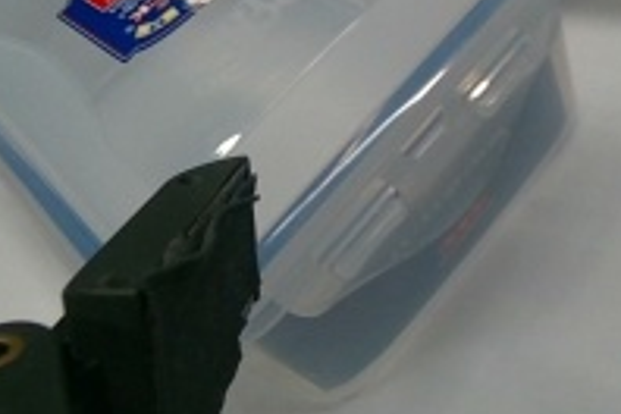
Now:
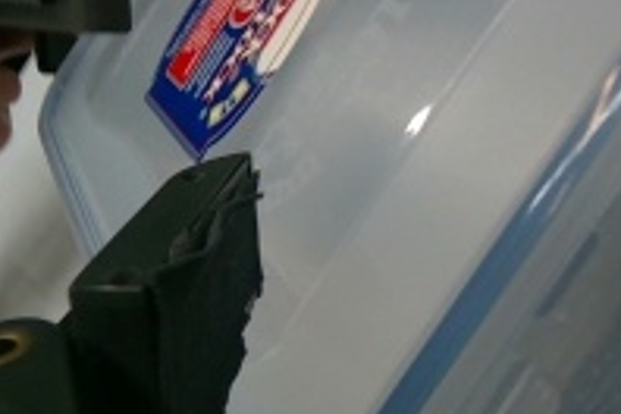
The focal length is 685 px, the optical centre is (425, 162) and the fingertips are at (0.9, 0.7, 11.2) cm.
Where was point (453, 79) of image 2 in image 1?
[337, 38]
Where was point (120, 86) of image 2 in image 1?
[21, 5]
